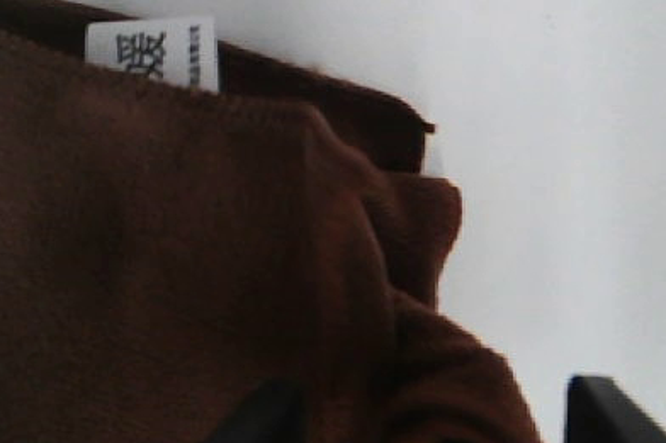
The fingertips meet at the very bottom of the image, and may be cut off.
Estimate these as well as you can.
> how far left-right is the small white tag near 172,50 relative to the hand
Report lengths in cm. A rough figure will do. Spell it out.
left: six centimetres
> Which direction along each gripper axis, and how far, to get the fingertips on the towel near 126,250, in cm? A rough figure will do. Spell it out.
left: six centimetres / up: one centimetre / forward: five centimetres
> Please report the up or down distance, in the wrist camera image, between the gripper's pointing line and the small white tag near 172,50. Report lengths in cm. A rough figure will do. Spell it out.
up: four centimetres
